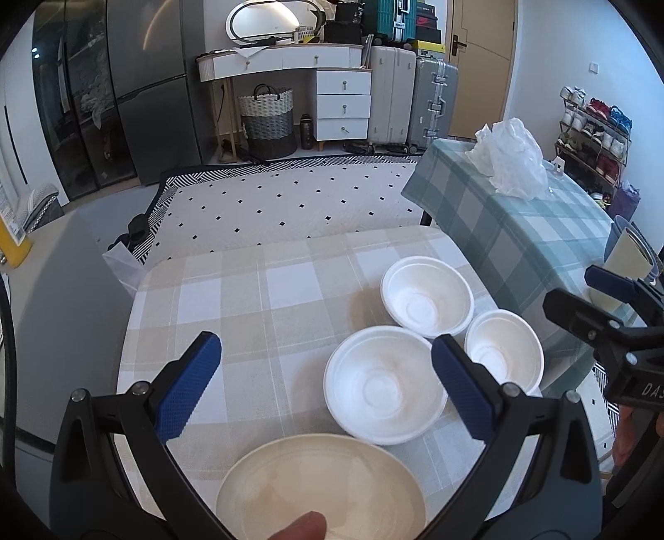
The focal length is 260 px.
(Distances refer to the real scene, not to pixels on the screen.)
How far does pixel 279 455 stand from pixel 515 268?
0.539m

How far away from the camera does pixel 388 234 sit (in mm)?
554

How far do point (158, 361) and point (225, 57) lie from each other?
1803 millimetres

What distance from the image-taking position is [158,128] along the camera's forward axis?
1.339 meters

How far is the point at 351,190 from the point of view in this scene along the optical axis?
1.559m

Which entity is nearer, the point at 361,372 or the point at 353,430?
the point at 353,430

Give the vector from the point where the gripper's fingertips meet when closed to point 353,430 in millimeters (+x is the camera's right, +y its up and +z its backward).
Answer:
(32, -163, -109)

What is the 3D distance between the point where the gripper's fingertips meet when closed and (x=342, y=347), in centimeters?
20.5

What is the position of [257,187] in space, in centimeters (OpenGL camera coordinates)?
(-45.4, 45.5, -159.0)

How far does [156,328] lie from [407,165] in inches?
77.55

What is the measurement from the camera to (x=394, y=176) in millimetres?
1703

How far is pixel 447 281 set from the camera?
423mm

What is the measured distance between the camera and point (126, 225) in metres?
1.435

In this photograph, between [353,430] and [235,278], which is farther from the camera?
[235,278]

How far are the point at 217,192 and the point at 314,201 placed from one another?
0.677 m

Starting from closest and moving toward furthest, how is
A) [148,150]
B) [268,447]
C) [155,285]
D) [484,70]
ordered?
[268,447], [155,285], [148,150], [484,70]

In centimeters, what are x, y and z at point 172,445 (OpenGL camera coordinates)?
(-22.0, -27.0, -23.6)

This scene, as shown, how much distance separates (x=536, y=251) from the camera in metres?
0.373

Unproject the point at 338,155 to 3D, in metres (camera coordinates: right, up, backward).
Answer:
(0.099, 0.822, -1.946)

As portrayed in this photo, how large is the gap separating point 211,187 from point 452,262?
63.90 inches

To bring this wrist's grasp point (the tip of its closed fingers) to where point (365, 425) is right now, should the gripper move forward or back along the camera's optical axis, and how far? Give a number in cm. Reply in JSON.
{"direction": "forward", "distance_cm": 13.2}

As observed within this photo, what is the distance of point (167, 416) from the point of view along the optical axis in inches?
2.34

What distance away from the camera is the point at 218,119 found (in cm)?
178.1

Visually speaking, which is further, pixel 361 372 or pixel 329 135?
pixel 329 135

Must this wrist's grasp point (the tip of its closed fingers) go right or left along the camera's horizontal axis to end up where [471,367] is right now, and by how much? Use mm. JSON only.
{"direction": "right", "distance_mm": 54}

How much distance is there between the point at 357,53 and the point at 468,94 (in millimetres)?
1481

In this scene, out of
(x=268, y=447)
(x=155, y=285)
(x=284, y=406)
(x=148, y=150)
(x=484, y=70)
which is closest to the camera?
(x=268, y=447)
